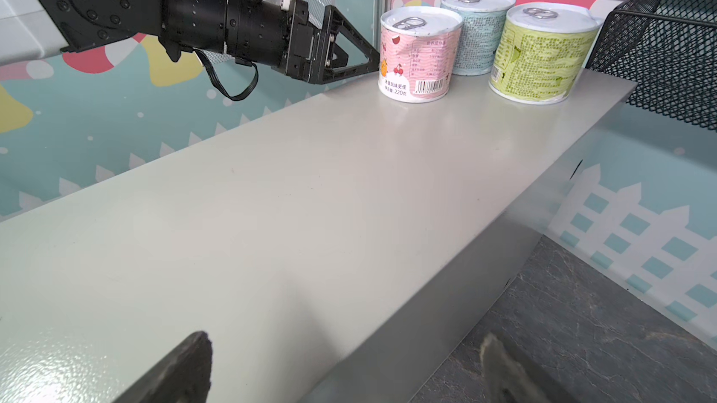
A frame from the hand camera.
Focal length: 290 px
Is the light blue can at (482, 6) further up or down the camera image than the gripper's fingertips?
The light blue can at (482, 6) is further up in the camera image.

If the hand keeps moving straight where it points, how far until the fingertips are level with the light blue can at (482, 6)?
27.5 cm.

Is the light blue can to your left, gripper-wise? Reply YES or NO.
NO

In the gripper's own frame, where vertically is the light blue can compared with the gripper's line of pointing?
Nudge it 11.1 cm up.

